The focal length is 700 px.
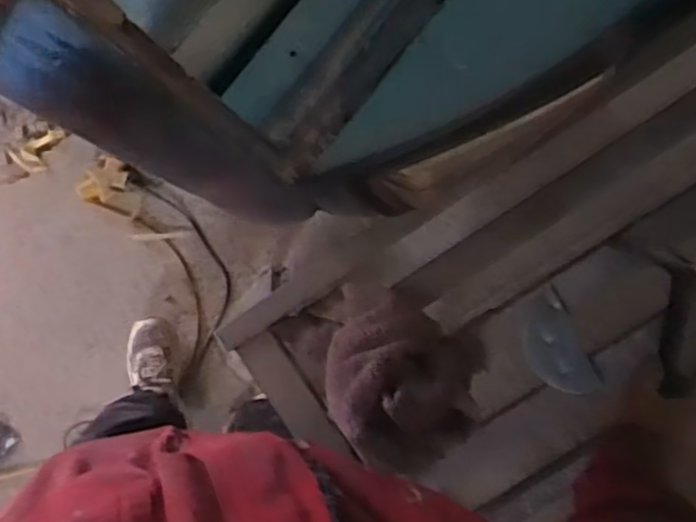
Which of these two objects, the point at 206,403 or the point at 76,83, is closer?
the point at 76,83

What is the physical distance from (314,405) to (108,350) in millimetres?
878

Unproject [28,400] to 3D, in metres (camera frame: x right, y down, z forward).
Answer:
(-0.695, 0.305, 1.532)

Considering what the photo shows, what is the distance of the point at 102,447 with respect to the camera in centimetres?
64.5

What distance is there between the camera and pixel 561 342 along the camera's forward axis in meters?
0.807

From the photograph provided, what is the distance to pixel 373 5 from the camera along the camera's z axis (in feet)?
1.389

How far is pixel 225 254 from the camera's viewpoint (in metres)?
1.500

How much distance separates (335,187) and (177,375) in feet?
3.538

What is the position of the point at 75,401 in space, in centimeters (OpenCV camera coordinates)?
(-59.9, 30.9, 154.5)

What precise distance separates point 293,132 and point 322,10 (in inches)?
2.92

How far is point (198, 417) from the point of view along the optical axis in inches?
60.16

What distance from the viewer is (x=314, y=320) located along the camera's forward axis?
79.2 centimetres

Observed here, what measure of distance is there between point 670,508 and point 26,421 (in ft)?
4.497

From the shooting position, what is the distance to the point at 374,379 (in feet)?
2.380

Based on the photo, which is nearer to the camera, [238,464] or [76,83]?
[76,83]

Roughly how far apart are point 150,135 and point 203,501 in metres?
0.192

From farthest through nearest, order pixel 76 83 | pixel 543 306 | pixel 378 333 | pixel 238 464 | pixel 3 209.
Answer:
pixel 3 209 → pixel 543 306 → pixel 378 333 → pixel 238 464 → pixel 76 83

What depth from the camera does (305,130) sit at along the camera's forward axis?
1.446 feet

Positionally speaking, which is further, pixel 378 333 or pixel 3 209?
pixel 3 209

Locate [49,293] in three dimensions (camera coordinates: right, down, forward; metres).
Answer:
(-0.647, 0.071, 1.525)

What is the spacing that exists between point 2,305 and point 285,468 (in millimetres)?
1296

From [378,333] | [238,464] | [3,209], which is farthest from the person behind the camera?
[3,209]

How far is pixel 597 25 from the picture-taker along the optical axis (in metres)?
0.584
